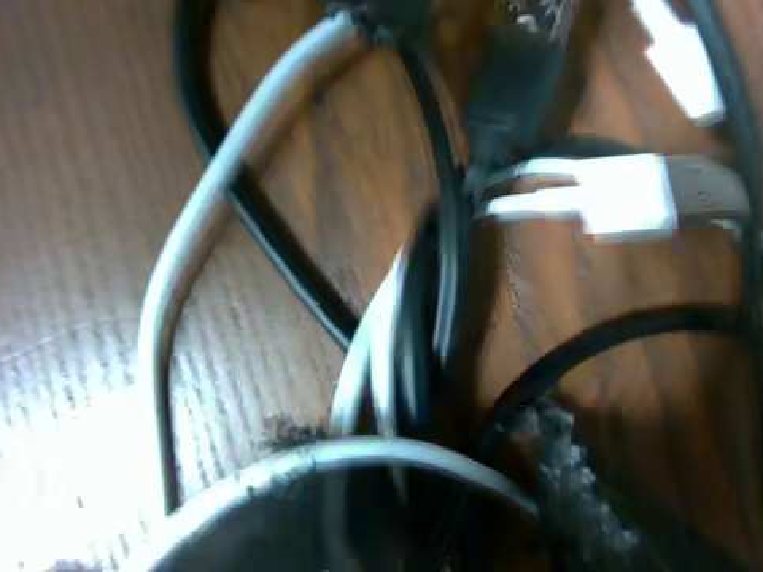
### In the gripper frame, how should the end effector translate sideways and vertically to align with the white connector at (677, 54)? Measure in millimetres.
right by 55, up by 70

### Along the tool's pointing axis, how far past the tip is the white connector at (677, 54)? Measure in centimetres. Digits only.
4.5

